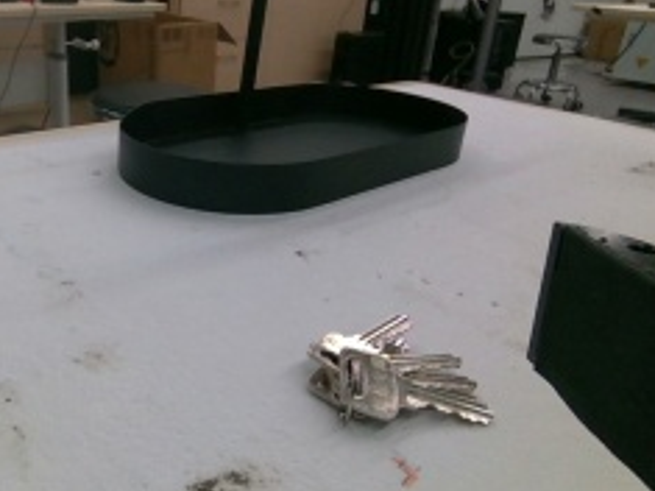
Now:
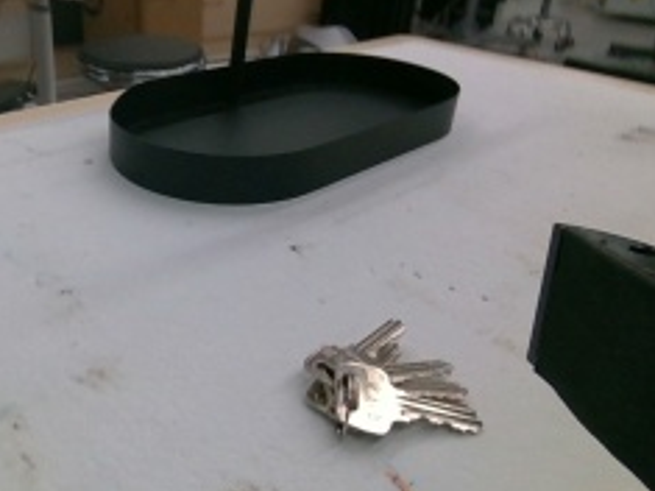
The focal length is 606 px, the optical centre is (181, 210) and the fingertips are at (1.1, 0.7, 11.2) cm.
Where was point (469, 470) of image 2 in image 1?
[478, 458]
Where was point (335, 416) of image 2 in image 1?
[338, 401]
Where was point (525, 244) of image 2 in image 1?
[534, 257]
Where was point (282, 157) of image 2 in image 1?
[290, 169]
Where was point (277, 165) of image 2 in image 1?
[285, 178]
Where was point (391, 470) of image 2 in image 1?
[397, 455]
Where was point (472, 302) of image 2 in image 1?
[481, 307]
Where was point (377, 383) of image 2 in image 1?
[382, 369]
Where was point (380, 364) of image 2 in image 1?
[386, 354]
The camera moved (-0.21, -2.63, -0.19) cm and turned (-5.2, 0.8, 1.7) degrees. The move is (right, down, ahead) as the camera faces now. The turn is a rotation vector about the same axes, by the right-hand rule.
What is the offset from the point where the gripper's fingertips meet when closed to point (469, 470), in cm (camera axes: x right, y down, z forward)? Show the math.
In image 1: (478, 458)
Lens distortion: small
With the camera's turn undone = (478, 458) rotated by (5.2, -0.8, -1.7) degrees = (465, 386)
Shift in y = 386 - 470 = -84 px
Pixels from centre = 386 - 210 = 176 px
Depth = (focal length × move down - pixels from centre × move ahead) / shift = (606 × (-2.63) - 176 × (-0.19)) / (-84) = (-1593.78 - (-33.44)) / (-84) = -1560.34 / (-84) = 18.6 cm
Right of the camera ≈ 9.0 cm
Down from the camera ≈ 8.1 cm
From the fingertips = (right, down, depth) - fingertips = (9.0, 8.1, 18.6) - (1.1, 0.7, 11.2) = (7.9, 7.4, 7.4) cm
Between the fingers? no
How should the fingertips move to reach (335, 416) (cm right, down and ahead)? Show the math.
In image 1: (338, 401)
Lens distortion: small
With the camera's turn undone = (338, 401) rotated by (5.2, -0.8, -1.7) degrees = (330, 337)
Shift in y = 337 - 416 = -79 px
Pixels from centre = 337 - 210 = 127 px
Depth = (focal length × move down - pixels from centre × move ahead) / shift = (606 × (-2.63) - 127 × (-0.19)) / (-79) = (-1593.78 - (-24.13)) / (-79) = -1569.65 / (-79) = 19.9 cm
Right of the camera = (x - centre x) × depth / focal length = (335 - 181) × 19.9 / 606 = 5.1 cm
Down from the camera = (y - centre y) × depth / focal length = (416 - 210) × 19.9 / 606 = 6.8 cm
From the fingertips = (right, down, depth) - fingertips = (5.1, 6.8, 19.9) - (1.1, 0.7, 11.2) = (4.0, 6.1, 8.7) cm
Between the fingers? no
